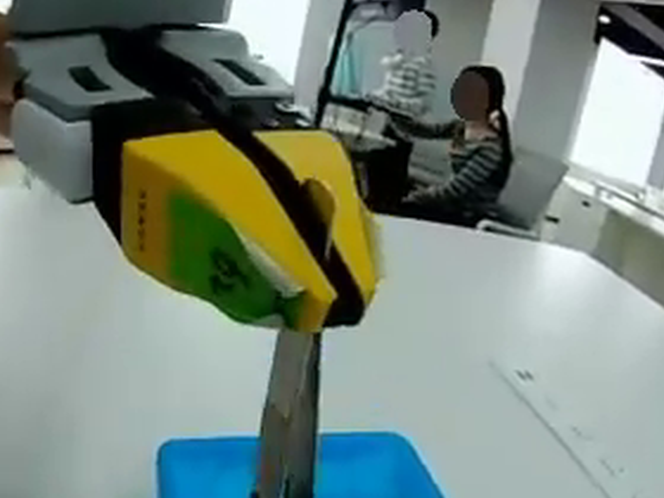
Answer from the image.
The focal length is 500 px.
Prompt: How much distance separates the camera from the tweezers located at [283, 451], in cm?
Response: 10.3

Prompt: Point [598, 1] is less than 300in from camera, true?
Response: Yes

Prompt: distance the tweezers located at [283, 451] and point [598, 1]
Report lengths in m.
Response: 5.052

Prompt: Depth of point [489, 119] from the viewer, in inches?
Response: 81.0

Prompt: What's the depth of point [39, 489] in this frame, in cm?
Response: 20.3

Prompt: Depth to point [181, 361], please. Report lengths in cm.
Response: 34.2

